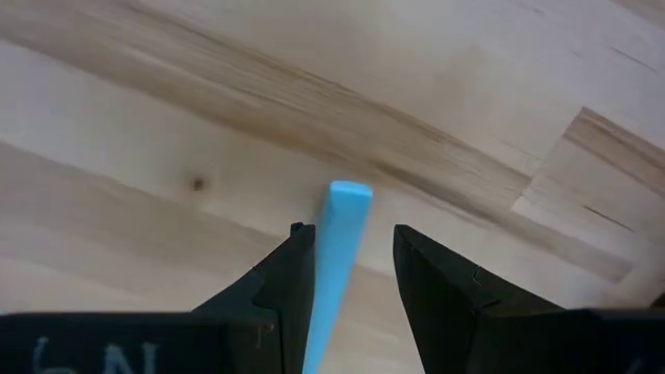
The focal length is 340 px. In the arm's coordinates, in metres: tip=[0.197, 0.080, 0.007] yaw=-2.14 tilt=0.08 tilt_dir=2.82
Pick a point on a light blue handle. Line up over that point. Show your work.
Light blue handle: at (335, 260)
Where the gripper would land: (359, 224)
Gap right in the picture: about -0.009 m
Gap up in the picture: about -0.014 m
Picture right, in the arm's axes = (cos(yaw), sin(yaw)) = (cos(-2.14), sin(-2.14)) = (-0.539, -0.842)
Picture up, in the arm's axes = (-sin(yaw), cos(yaw)) = (0.842, -0.539)
Move = gap right * picture right + gap up * picture up = -0.009 * (-0.539, -0.842) + (-0.014) * (0.842, -0.539) = (-0.007, 0.015) m
New position = tip + move = (0.197, 0.080) + (-0.007, 0.015) = (0.190, 0.095) m
Length of the move = sqrt((-0.007)^2 + 0.015^2) = 0.017 m
Lined up to begin with (within 0.02 m)? 0.017 < 0.02, so yes
